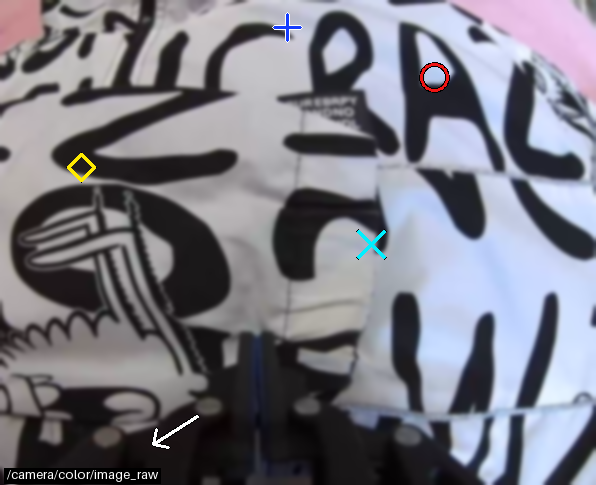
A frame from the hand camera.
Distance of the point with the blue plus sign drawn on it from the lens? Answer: approximately 0.172 m
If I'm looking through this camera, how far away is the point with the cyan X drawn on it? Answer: approximately 0.122 m
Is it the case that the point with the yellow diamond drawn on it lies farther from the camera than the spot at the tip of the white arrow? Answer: yep
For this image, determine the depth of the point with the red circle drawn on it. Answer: approximately 0.151 m
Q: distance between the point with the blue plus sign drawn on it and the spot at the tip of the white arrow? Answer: approximately 0.215 m
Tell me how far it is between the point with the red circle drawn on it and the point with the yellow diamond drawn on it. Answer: approximately 0.186 m
